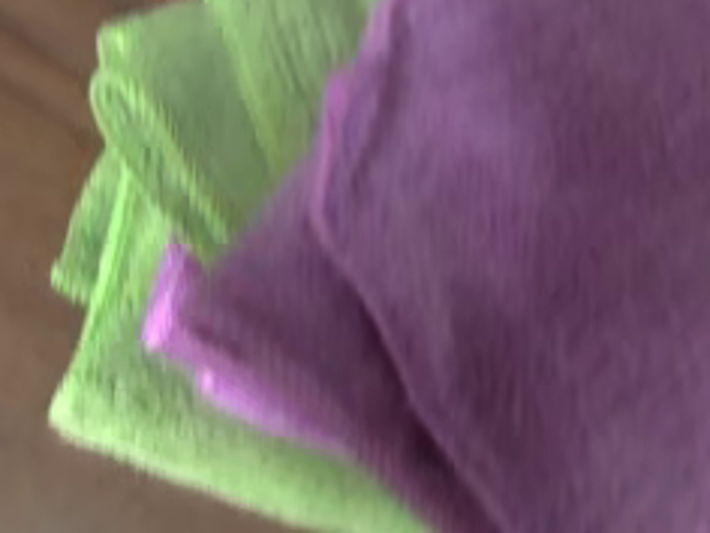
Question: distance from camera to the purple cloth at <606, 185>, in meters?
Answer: 0.193 m

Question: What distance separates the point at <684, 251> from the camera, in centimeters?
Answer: 19.2 cm

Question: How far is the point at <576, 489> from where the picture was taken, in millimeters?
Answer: 179 mm

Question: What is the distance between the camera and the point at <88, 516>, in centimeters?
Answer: 25.9 cm

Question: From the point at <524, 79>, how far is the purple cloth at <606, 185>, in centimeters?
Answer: 2.7 cm

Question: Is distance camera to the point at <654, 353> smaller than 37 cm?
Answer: yes

